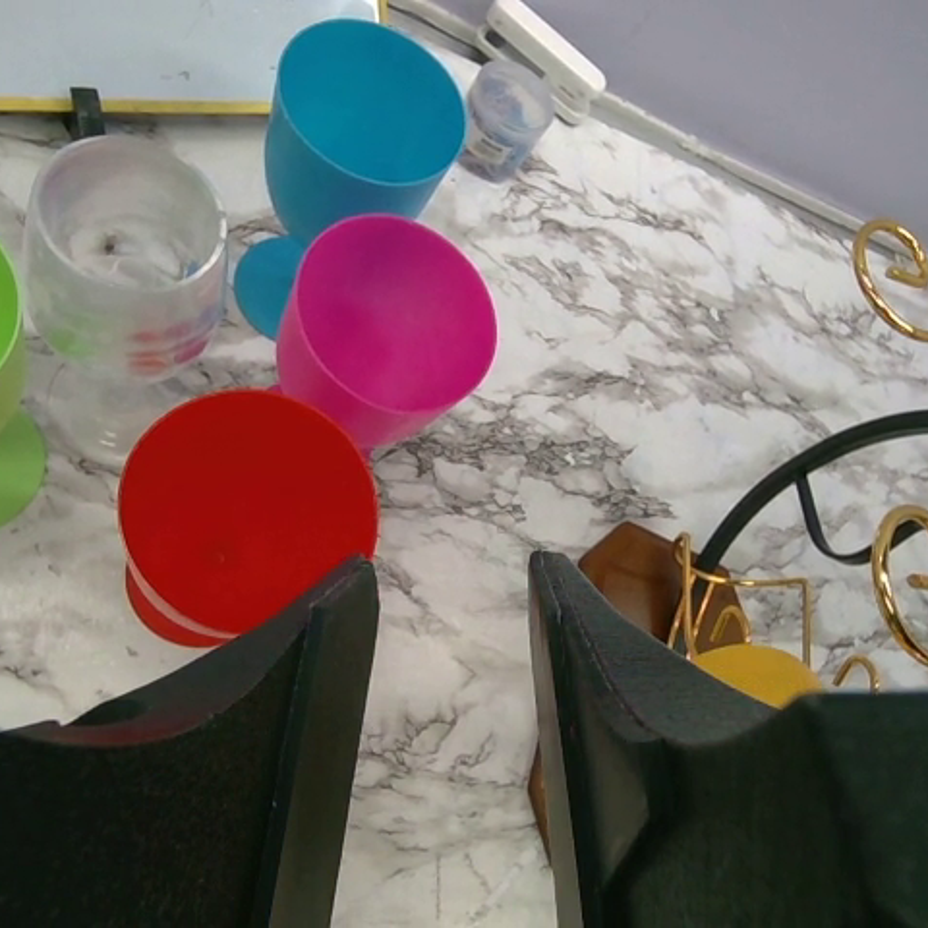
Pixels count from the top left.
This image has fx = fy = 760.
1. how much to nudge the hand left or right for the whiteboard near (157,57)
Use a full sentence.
Lining my fingers up with the whiteboard takes a sideways move of 6.8 inches left.
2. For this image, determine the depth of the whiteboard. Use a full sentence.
In camera coordinates, the whiteboard has a depth of 16.3 inches.
